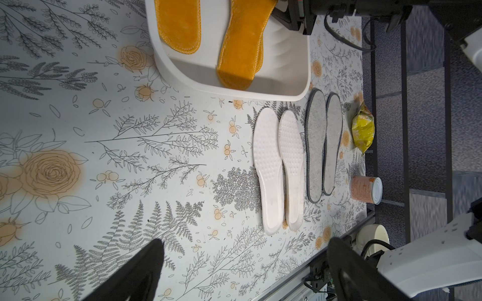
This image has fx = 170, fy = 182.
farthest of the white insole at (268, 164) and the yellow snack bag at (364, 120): The yellow snack bag.
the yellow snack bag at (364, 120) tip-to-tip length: 15.4 cm.
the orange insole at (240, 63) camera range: 28.0 cm.
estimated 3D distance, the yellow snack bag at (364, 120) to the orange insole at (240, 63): 40.9 cm.
